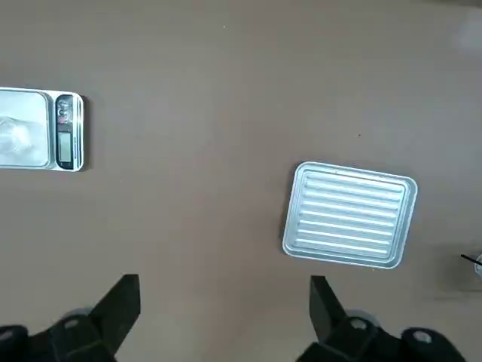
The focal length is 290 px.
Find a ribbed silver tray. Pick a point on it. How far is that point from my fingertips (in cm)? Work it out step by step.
Where the fingertips would meet: at (226, 280), depth ≈ 15.6 cm
Ribbed silver tray: at (350, 214), depth ≈ 60.7 cm
Forward = object depth − fingertip depth = 60.7 − 15.6 = 45.1 cm
Right of the fingertips ≈ 23.4 cm
Down from the fingertips ≈ 1.0 cm
Straight-line distance = √(forward² + right² + down²) = √(45.1² + 23.4² + 1.0²) = 50.8 cm
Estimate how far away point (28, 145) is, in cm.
55.0
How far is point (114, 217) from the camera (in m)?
0.594
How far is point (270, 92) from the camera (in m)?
0.571
